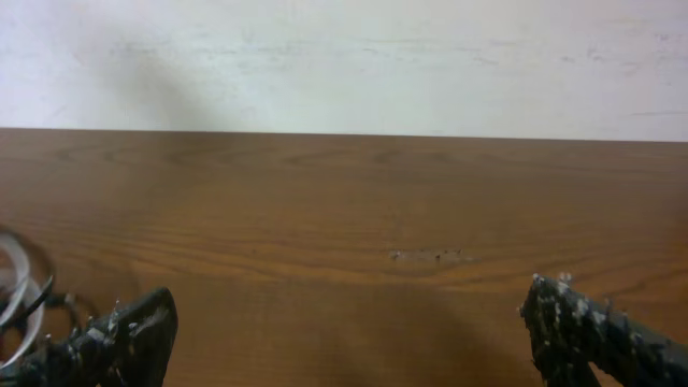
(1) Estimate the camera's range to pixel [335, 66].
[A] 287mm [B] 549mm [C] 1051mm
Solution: B
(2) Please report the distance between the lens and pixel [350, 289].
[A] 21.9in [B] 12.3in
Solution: B
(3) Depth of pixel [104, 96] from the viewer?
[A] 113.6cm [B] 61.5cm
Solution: B
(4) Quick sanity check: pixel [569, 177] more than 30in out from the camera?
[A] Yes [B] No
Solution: B
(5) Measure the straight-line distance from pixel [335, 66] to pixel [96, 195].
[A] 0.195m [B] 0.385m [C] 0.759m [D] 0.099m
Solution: B
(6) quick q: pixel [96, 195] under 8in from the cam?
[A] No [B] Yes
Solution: A
